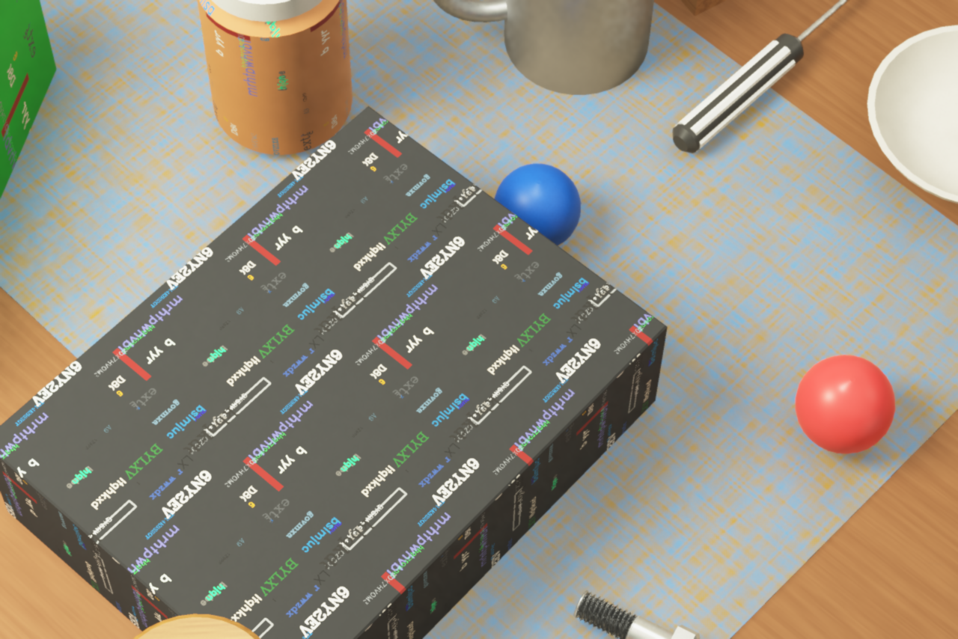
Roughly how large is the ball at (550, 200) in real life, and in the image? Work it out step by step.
Physical span ≈ 3.5 cm
Edge pixels: (511, 172), (578, 221)
Span in pixels = sqrt((578 - 511)^2 + (221 - 172)^2) = 83 px
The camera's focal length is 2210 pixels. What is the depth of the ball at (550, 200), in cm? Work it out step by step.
Depth = focal length * physical span / span in pixels = 2210 * 3.5 / 83 = 93.2 cm
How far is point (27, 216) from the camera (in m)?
0.955
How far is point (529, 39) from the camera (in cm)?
97.3
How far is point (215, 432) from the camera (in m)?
0.832
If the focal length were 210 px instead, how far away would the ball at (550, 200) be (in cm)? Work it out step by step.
Depth = focal length * physical span / span in pixels = 210 * 3.5 / 83 = 8.9 cm
